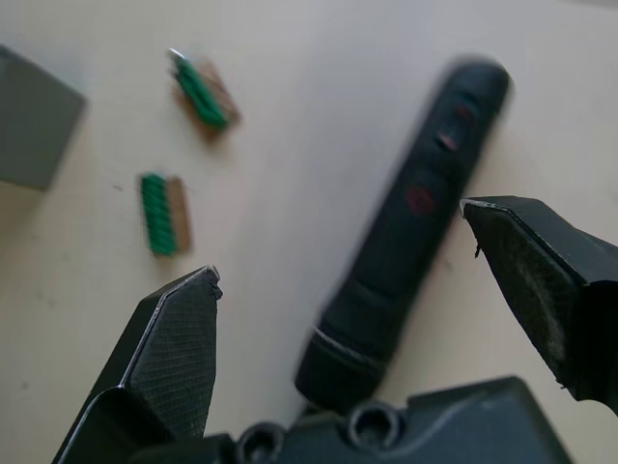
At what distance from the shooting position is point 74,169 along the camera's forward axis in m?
0.198

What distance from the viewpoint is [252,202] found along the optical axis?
7.30 inches

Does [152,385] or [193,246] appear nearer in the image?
[152,385]

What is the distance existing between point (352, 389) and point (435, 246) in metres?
0.063

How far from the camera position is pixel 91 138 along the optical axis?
7.82 inches

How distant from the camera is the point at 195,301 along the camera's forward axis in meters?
0.092

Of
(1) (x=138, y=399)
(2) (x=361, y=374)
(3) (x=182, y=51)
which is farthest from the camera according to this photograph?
(3) (x=182, y=51)

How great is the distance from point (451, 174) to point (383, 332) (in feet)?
0.217

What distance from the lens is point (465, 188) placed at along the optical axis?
0.152 metres

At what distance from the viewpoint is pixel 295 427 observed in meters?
0.057

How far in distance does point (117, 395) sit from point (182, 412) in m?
0.016

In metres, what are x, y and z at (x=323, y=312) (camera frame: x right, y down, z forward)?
(0.006, 0.034, 0.152)

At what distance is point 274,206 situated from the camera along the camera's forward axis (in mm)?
184

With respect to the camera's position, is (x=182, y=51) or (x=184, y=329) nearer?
(x=184, y=329)

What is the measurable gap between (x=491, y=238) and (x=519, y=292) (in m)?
0.014

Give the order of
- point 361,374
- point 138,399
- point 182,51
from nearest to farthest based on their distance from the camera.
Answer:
point 138,399
point 361,374
point 182,51

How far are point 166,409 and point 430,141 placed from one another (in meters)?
0.129

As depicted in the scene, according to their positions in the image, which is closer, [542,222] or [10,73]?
[542,222]

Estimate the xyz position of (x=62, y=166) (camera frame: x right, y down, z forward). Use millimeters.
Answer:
(-132, -33, 200)

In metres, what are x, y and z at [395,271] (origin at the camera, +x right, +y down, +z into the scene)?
(0.033, 0.016, 0.144)

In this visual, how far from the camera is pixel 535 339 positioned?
7.5cm

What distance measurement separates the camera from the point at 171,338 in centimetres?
7.6

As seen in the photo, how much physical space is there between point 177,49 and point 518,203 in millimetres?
184
